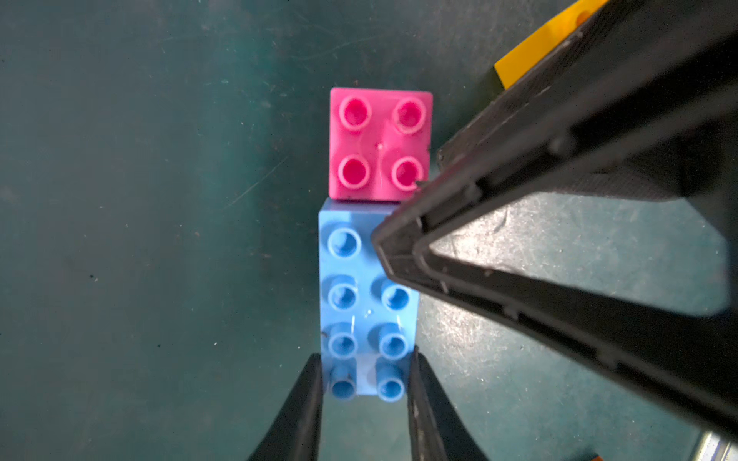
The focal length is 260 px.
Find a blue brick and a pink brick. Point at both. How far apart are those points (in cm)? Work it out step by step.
Blue brick: at (367, 308), depth ≈ 8.6 cm
Pink brick: at (380, 120), depth ≈ 8.1 cm
Offset in the image plane ≈ 5.7 cm
Depth offset = 8.6 − 8.1 = 0.5 cm
Distance = √(offset in the image plane² + depth offset²) = √(5.7² + 0.5²) = 5.7 cm
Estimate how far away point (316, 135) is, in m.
0.129
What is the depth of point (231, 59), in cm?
12.3
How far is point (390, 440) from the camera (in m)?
0.160
